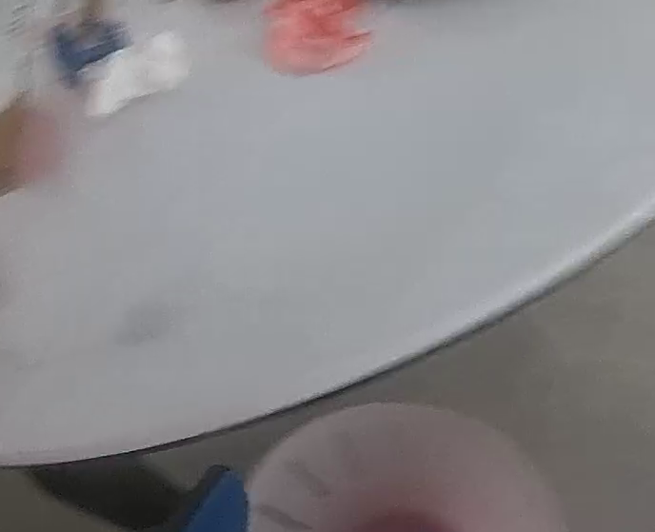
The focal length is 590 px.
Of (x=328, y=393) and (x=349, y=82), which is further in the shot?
(x=349, y=82)

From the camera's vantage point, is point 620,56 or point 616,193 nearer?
point 616,193

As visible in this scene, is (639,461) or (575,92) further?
(639,461)

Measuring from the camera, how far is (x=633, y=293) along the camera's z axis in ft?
3.279

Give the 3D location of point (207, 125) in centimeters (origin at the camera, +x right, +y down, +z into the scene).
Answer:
(-7.3, -8.2, 33.1)

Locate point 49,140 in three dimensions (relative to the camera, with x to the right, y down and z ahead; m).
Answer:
(-0.194, -0.086, 0.359)

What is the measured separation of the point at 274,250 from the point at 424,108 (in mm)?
115

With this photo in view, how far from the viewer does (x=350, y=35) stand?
34.3 centimetres

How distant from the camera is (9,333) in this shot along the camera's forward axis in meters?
0.281

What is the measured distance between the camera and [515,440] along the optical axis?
907 millimetres

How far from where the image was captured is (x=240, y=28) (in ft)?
1.255

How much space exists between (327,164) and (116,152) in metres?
0.136

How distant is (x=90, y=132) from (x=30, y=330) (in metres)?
0.137

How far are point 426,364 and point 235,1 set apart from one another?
0.750 m

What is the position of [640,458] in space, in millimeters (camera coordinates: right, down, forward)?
(521, 329, 845)

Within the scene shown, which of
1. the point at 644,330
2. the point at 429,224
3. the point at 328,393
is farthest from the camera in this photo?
the point at 644,330

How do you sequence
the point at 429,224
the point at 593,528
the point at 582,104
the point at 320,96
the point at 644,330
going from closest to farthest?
1. the point at 429,224
2. the point at 582,104
3. the point at 320,96
4. the point at 593,528
5. the point at 644,330

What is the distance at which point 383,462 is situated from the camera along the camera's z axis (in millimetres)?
544

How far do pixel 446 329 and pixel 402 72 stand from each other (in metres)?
0.166

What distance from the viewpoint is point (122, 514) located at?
1.462ft

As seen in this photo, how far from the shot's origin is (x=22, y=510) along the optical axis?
1053 millimetres

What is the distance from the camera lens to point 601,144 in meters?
0.276

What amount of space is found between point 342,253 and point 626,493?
828 millimetres
